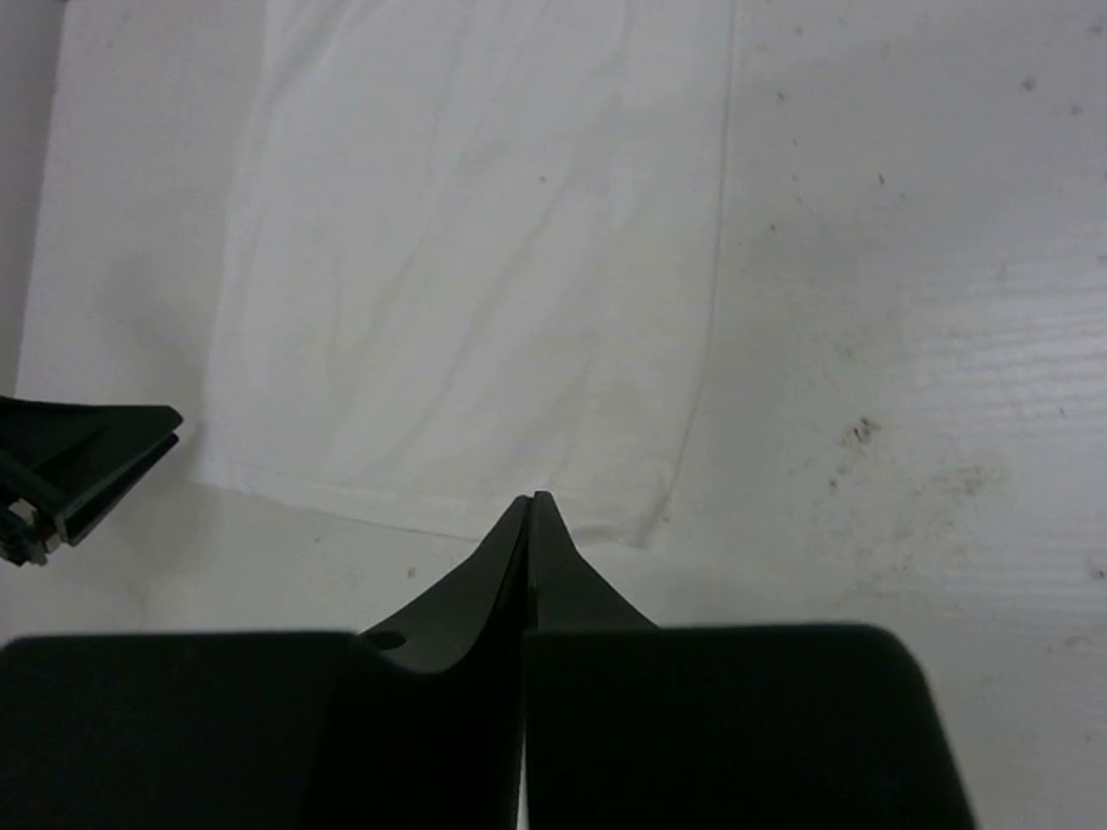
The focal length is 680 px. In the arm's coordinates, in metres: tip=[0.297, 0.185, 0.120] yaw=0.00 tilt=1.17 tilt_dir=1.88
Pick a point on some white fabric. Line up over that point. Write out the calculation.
White fabric: pixel (474, 208)
Where the gripper would land: (717, 523)
Gap right in the image: about -0.104 m
Gap up in the image: about 0.147 m
Image right, in the arm's axes = (cos(yaw), sin(yaw)) = (cos(0.00), sin(0.00)) = (1.000, 0.000)
Image up, in the arm's axes = (-sin(yaw), cos(yaw)) = (0.000, 1.000)
Move = gap right * image right + gap up * image up = -0.104 * (1.000, 0.000) + 0.147 * (0.000, 1.000) = (-0.104, 0.147) m
Goal = tip + move = (0.297, 0.185) + (-0.104, 0.147) = (0.193, 0.332) m
Length of the move = sqrt((-0.104)^2 + 0.147^2) = 0.180 m
Lined up to begin with (within 0.02 m)? 0.180 >= 0.02, so no
